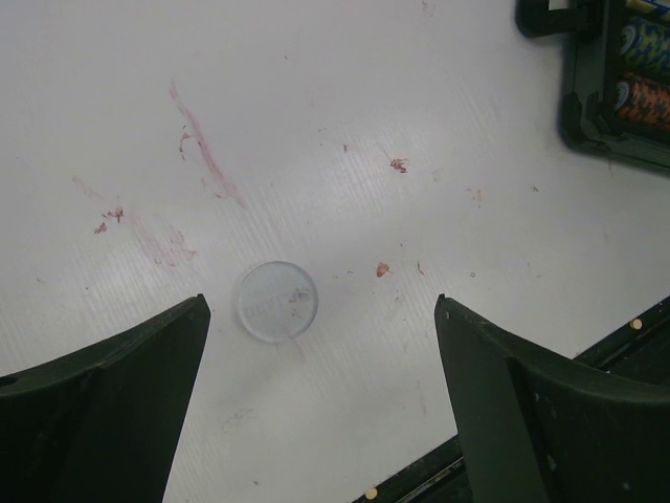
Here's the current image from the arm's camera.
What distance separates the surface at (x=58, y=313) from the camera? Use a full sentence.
The range from the camera to the surface at (x=58, y=313) is 28.8 centimeters.

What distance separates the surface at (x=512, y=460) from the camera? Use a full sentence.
The range from the camera to the surface at (x=512, y=460) is 8.6 centimeters.

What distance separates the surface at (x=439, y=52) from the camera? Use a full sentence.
The range from the camera to the surface at (x=439, y=52) is 37.1 centimeters.

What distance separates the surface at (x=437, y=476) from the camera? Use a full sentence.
The range from the camera to the surface at (x=437, y=476) is 34.8 centimeters.

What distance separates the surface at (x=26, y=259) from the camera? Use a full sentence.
The range from the camera to the surface at (x=26, y=259) is 28.6 centimeters.

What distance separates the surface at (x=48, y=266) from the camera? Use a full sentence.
The range from the camera to the surface at (x=48, y=266) is 28.9 centimeters.

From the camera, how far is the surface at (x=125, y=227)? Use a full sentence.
The surface at (x=125, y=227) is at a depth of 30.2 centimeters.

